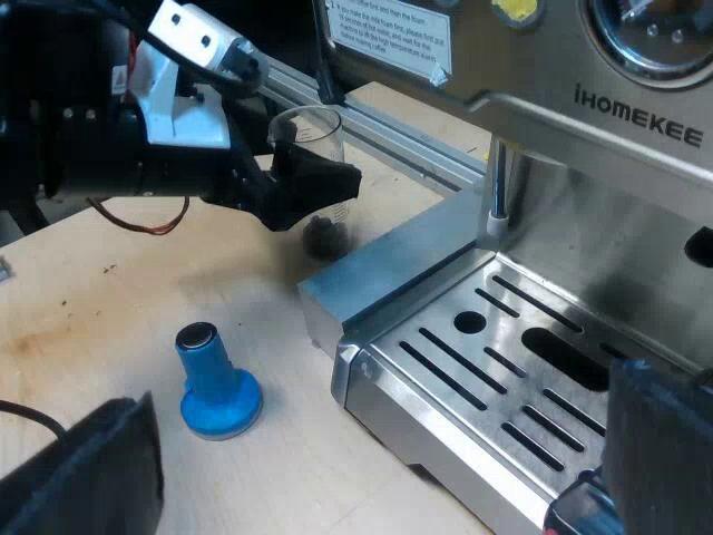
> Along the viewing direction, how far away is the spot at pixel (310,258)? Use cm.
55.0 cm.
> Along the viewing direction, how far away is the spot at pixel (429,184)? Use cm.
60.3 cm.
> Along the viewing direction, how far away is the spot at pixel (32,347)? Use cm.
50.7 cm.
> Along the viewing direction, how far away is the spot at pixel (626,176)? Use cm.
19.3 cm.
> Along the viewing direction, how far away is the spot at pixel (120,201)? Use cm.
64.3 cm.
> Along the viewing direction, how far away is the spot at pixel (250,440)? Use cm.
42.2 cm.
